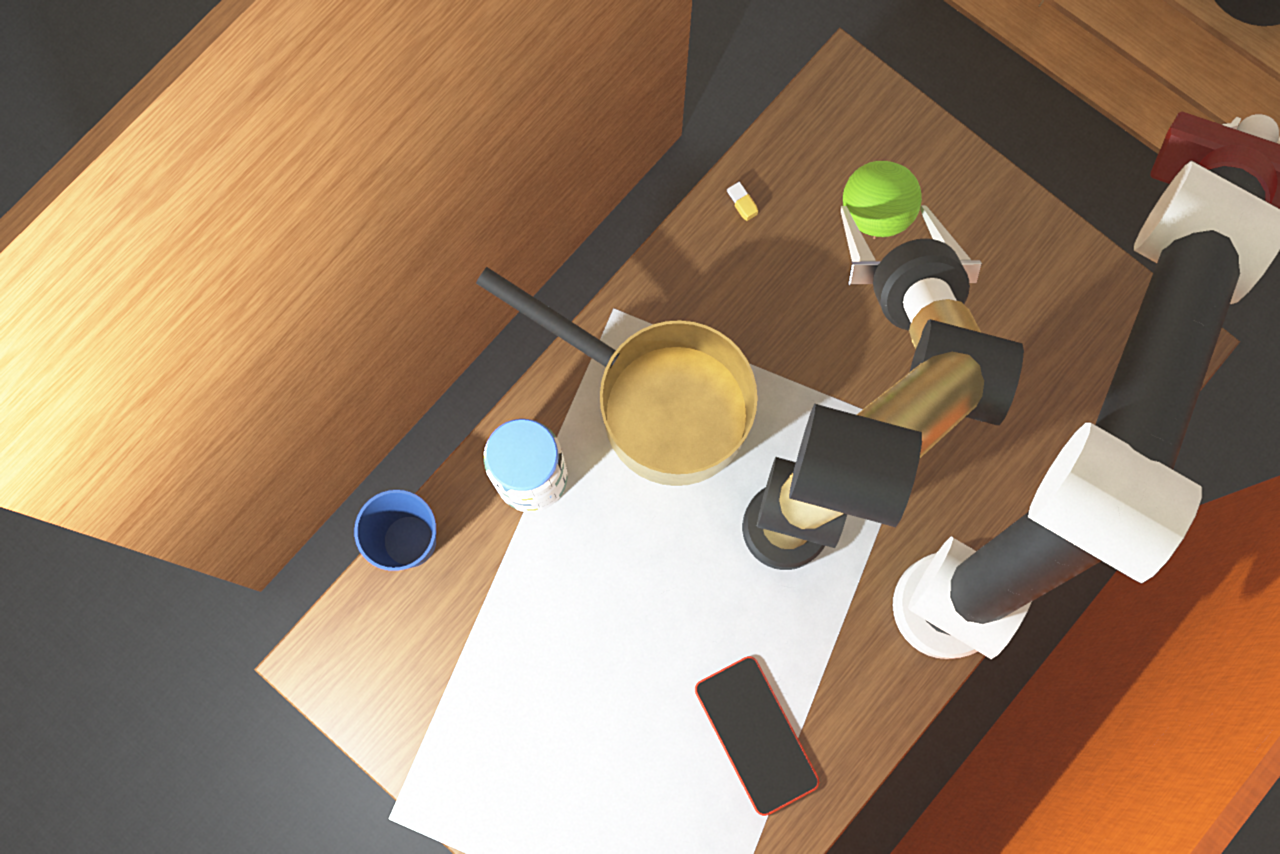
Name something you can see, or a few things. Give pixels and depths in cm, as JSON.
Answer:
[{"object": "jar", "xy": [526, 465], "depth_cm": 145.4}, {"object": "plug", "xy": [743, 201], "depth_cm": 165.0}]

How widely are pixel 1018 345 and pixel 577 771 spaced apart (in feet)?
2.253

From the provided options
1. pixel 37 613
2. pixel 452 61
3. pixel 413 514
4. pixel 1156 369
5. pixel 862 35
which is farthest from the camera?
pixel 862 35

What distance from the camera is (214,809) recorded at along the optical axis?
220.5cm

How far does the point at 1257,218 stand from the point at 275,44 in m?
0.833

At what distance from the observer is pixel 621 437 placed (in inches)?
63.21

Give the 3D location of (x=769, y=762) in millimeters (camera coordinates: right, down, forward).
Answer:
(140, 364, 1530)

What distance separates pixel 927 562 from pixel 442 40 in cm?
75.4

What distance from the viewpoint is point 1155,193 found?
241.3cm

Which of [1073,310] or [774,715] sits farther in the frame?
[1073,310]

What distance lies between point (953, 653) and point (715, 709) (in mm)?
265

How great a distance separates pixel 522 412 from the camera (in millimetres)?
1616

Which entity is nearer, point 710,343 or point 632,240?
point 710,343

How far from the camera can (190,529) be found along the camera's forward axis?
1807mm

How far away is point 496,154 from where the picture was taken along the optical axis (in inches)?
69.57

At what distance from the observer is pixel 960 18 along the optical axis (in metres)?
2.477

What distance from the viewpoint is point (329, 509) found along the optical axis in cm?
226.5

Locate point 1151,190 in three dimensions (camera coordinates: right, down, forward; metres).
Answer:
(0.874, -0.404, 2.414)
